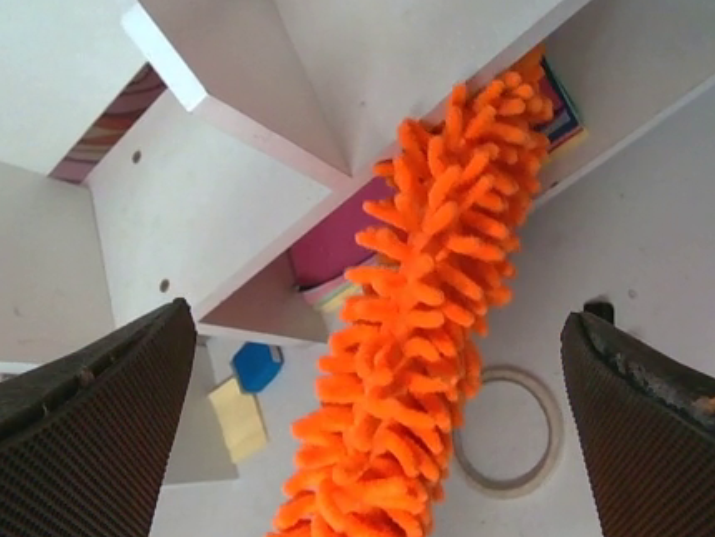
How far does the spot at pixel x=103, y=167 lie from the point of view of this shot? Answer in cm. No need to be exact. That's 43 cm.
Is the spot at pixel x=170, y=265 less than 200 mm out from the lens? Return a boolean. false
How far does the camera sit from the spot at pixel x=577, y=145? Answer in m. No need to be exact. 0.36 m from the camera.
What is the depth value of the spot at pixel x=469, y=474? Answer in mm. The spot at pixel x=469, y=474 sits about 499 mm away.
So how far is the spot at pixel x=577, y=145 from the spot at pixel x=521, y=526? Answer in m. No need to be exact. Approximately 0.28 m.
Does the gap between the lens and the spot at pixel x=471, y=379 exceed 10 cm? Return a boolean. true
